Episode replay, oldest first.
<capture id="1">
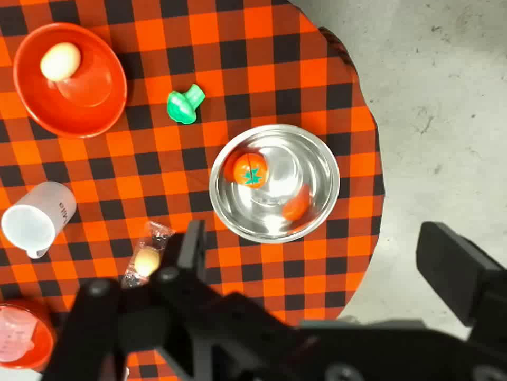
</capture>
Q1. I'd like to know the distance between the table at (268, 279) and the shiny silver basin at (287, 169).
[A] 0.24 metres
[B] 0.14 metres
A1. [A]

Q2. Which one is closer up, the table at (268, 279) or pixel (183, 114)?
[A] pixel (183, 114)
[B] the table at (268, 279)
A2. [A]

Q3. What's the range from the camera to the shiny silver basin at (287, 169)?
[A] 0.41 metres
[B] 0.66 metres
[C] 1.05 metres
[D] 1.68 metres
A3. [B]

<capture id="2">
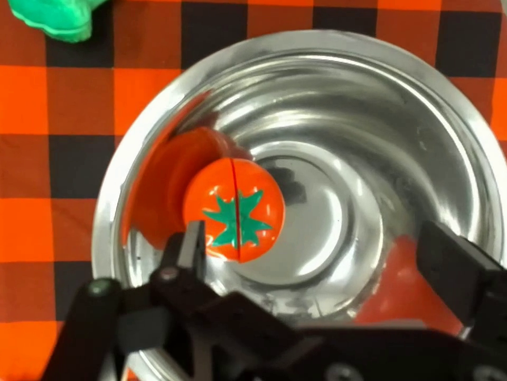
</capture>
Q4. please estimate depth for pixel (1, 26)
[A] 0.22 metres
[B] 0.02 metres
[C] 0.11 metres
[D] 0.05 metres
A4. [A]

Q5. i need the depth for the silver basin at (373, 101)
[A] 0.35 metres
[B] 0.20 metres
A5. [B]

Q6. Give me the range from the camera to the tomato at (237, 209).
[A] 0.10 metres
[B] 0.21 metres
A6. [B]

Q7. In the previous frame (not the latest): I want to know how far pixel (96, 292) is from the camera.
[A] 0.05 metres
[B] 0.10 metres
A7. [B]

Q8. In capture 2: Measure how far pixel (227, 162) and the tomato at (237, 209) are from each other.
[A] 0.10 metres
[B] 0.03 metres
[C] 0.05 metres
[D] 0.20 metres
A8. [B]

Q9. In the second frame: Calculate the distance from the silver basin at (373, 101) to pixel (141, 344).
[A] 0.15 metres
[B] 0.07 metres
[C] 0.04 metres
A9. [A]

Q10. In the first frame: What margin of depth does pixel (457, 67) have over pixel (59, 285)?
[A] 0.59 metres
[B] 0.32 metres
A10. [A]

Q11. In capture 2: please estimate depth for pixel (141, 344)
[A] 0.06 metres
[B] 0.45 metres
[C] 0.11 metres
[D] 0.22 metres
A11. [C]

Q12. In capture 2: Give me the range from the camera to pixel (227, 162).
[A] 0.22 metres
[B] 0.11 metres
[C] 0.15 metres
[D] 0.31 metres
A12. [A]

